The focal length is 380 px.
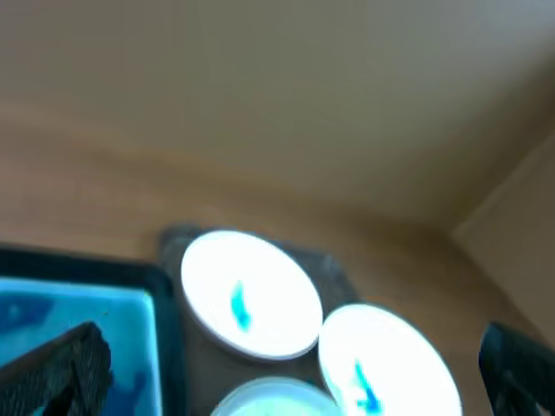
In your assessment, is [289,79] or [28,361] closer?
[28,361]

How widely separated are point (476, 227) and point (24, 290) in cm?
102.0

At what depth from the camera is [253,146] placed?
2.288 feet

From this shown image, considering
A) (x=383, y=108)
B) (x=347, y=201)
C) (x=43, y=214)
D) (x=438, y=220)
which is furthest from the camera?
(x=438, y=220)

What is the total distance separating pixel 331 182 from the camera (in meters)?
0.81

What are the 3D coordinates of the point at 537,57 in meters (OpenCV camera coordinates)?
(0.539, -0.313, 0.749)

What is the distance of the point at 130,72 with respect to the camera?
55.4cm

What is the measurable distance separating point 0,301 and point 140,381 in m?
0.13

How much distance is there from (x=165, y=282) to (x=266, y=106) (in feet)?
1.27

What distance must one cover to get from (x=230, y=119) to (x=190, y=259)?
0.30 m

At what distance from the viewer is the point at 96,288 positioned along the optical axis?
1.181 feet

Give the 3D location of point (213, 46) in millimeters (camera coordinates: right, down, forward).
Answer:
(-95, -241, 564)

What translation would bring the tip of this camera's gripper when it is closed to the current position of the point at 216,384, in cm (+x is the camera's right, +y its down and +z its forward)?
(-5.9, 13.1, 25.6)

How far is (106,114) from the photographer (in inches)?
23.02

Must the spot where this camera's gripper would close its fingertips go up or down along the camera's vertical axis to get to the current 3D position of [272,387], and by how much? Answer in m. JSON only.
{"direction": "down", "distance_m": 0.138}

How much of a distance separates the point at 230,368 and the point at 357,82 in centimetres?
52.4

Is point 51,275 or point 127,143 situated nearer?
point 51,275

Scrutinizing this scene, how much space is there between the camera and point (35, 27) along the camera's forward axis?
48.7 cm

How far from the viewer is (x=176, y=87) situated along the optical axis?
0.59m

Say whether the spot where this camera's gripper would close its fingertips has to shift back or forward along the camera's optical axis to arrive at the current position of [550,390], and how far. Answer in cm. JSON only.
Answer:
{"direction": "back", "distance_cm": 2.9}

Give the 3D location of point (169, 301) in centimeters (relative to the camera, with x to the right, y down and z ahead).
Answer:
(-10.4, 9.0, 36.5)

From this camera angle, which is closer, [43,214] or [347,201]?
[43,214]

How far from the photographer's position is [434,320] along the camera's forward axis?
2.087 ft

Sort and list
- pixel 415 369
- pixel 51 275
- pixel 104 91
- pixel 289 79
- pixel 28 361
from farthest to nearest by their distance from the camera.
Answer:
pixel 289 79 → pixel 104 91 → pixel 415 369 → pixel 51 275 → pixel 28 361

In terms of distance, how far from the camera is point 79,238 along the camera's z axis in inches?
16.14

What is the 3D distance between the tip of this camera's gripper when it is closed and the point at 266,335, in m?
0.34

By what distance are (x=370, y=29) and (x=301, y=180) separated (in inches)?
12.32
